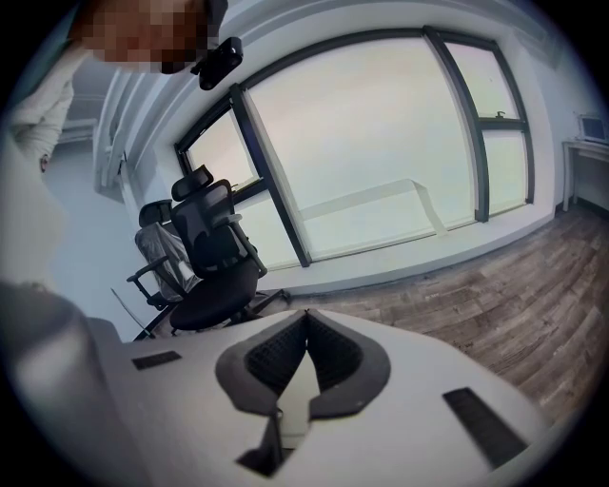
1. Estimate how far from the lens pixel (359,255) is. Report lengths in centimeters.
114 cm
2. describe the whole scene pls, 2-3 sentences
A fisheye view of a white-walled room with large dark-framed windows and a wood-look floor. Black office chairs stand on the left, one with something grey draped over it, and a white desk is partly visible at the far right. Dark gripper jaws are at the bottom centre, and a person with a pixelated face is partly in view at the top left.
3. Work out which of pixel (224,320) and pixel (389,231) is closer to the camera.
pixel (224,320)
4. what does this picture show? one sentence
It's a wide-angle gripper-camera view of an office-like room, with dark jaws in front and chairs beside big windows.
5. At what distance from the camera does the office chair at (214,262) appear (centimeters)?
91 cm
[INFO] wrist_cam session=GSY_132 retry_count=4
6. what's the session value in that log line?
The session value is GSY_132.
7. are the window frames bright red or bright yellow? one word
Neither
